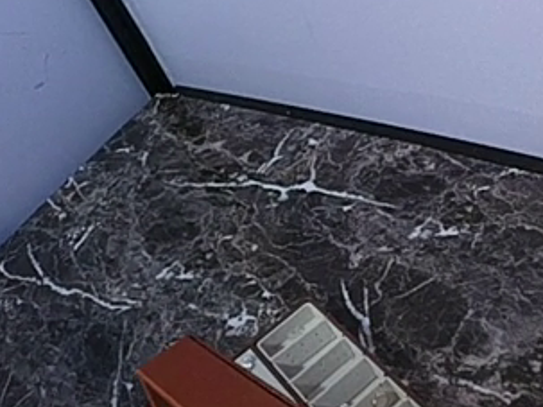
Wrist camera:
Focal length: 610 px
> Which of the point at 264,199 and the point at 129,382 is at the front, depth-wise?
point at 129,382
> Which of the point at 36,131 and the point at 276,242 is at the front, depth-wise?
point at 276,242
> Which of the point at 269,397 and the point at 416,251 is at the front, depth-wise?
point at 269,397
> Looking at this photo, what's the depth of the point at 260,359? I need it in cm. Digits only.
46.0
